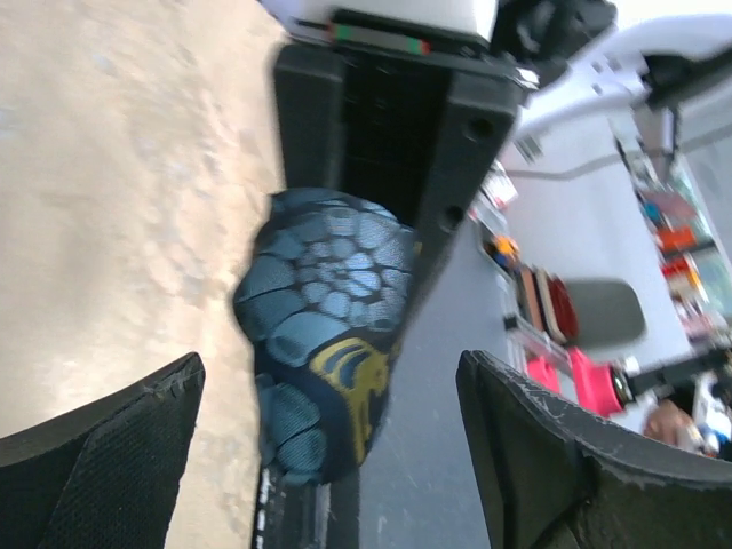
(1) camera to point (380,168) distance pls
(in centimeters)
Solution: About 18.4 cm from the camera.
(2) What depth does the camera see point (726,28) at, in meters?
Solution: 0.338 m from the camera.
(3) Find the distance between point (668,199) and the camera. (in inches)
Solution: 109.4 in, roughly.
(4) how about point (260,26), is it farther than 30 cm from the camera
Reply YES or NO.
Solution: YES
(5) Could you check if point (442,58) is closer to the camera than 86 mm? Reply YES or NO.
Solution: NO
